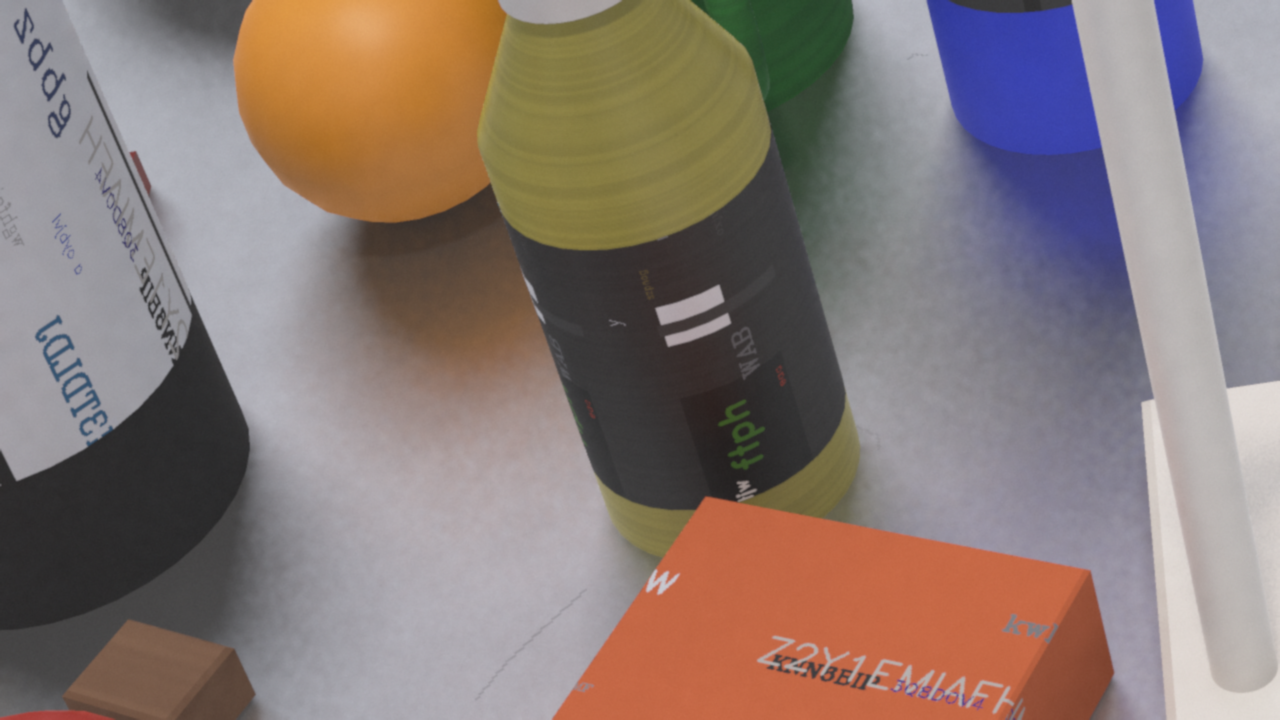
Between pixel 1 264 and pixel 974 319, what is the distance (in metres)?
0.209

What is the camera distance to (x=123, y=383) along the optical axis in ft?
2.256

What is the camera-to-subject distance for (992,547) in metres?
0.652

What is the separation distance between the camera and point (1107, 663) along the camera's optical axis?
0.612 meters

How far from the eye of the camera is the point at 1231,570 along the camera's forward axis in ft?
1.868

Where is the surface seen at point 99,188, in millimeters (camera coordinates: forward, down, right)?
(673, -36, -112)

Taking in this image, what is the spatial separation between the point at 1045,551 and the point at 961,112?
5.80 inches

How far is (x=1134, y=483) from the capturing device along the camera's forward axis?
65.5cm

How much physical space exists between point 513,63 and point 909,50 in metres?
0.201

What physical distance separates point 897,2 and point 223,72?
185mm

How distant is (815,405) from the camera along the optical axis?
2.161ft

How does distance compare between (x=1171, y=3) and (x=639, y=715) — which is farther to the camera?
(x=1171, y=3)

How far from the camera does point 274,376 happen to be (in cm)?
75.7

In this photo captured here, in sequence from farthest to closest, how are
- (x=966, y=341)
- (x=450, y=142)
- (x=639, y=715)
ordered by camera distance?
(x=450, y=142), (x=966, y=341), (x=639, y=715)

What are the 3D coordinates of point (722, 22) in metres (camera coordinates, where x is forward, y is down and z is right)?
(0.728, -0.076, 0.019)

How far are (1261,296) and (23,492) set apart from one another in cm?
26.6

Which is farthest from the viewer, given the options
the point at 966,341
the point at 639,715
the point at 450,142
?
the point at 450,142

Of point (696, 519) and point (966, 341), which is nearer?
point (696, 519)

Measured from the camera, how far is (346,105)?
2.450 feet

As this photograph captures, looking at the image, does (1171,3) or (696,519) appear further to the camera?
(1171,3)

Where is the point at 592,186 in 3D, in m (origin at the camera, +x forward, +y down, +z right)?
(0.609, -0.033, -0.009)

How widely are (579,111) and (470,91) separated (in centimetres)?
14.9

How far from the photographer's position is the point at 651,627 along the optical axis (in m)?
0.616
